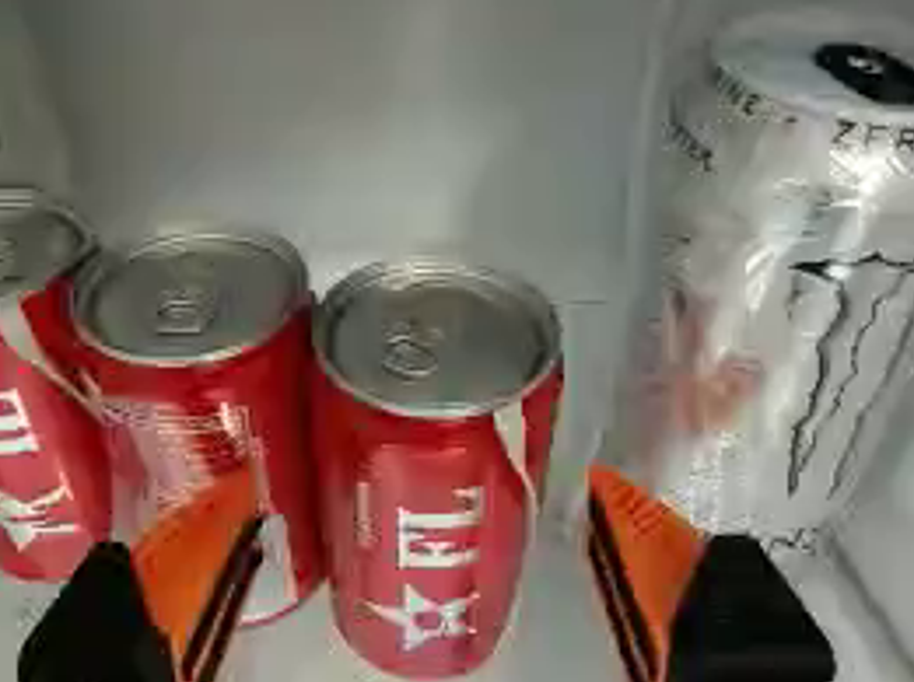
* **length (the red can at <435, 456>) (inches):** 4.2
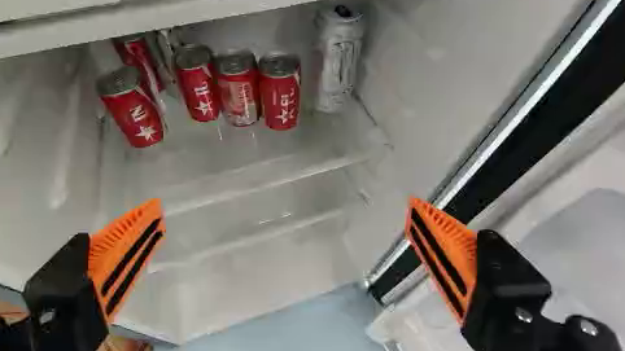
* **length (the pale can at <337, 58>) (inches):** 5.9
